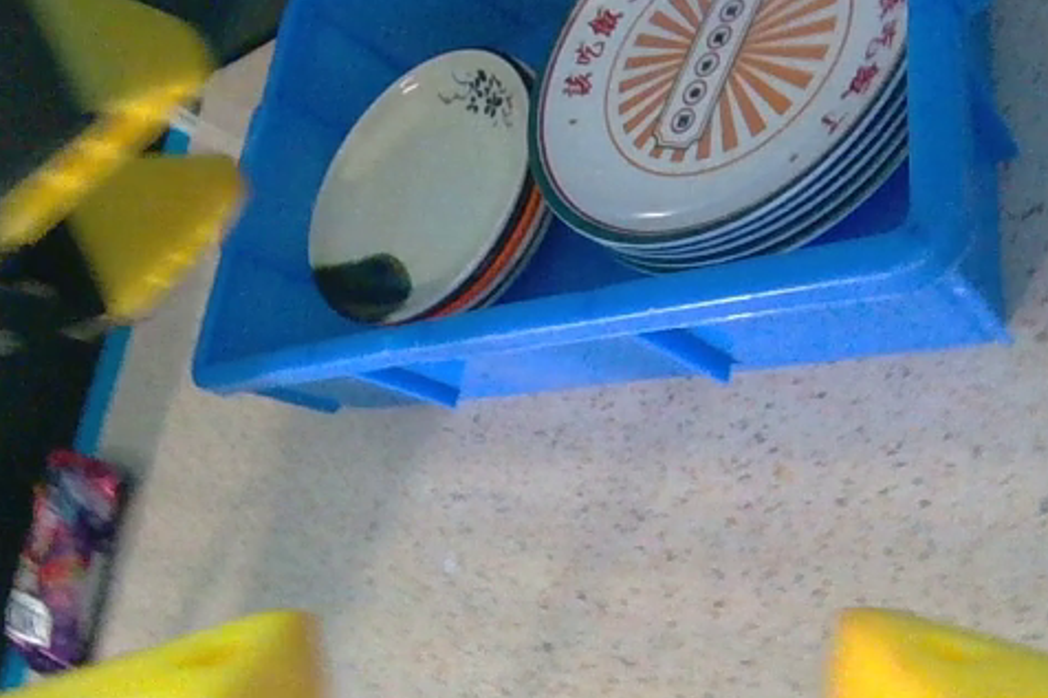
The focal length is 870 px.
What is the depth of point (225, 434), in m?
0.580
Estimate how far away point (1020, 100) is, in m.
0.297
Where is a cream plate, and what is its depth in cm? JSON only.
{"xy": [415, 183], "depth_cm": 45.6}
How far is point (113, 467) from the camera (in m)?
0.651
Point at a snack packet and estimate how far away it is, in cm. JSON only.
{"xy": [62, 558], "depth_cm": 60.3}
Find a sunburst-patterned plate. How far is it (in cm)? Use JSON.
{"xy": [723, 42], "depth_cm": 34.6}
